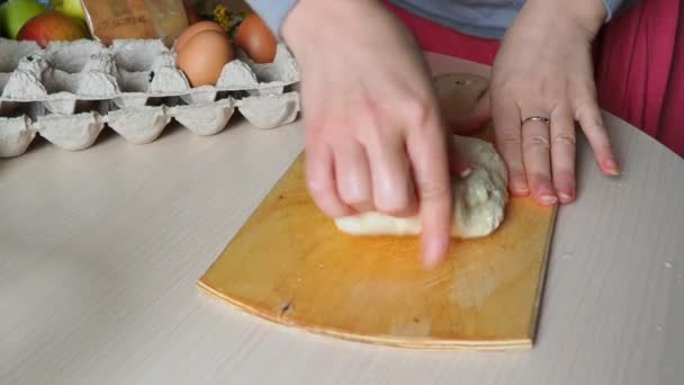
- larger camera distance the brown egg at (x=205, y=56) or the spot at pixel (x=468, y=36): the spot at pixel (x=468, y=36)
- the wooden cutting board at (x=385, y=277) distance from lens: 74 cm
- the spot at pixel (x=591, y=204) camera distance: 81 cm
